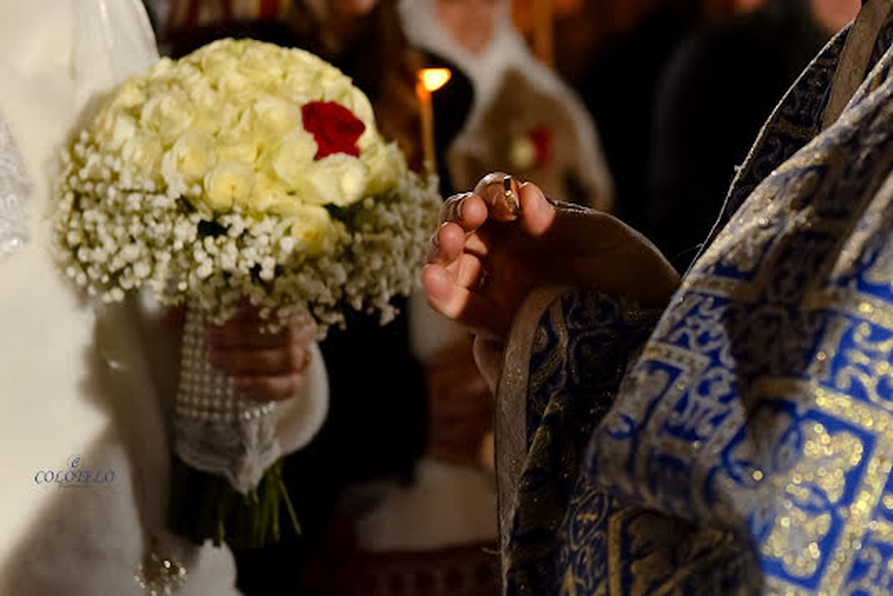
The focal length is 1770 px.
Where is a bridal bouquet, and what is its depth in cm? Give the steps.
Location: (239, 217)
Edges: (219, 538), (249, 40)
Size in pixels = √((249 - 219)² + (538 - 40)²) = 499 px
Physical size ≈ 36.8 cm
Distance from the camera = focal length × physical size / size in pixels = 1770 × 36.8 / 499 = 130.5 cm
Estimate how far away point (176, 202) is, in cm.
129.4
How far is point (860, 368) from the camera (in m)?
0.861
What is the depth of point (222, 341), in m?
1.370
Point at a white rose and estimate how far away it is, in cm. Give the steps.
Location: (334, 181)
Edges: (299, 189), (366, 176)
Size in pixels = √((366 - 299)² + (189 - 176)²) = 68 px
Physical size ≈ 5.0 cm
Distance from the camera = focal length × physical size / size in pixels = 1770 × 5.0 / 68 = 130.1 cm
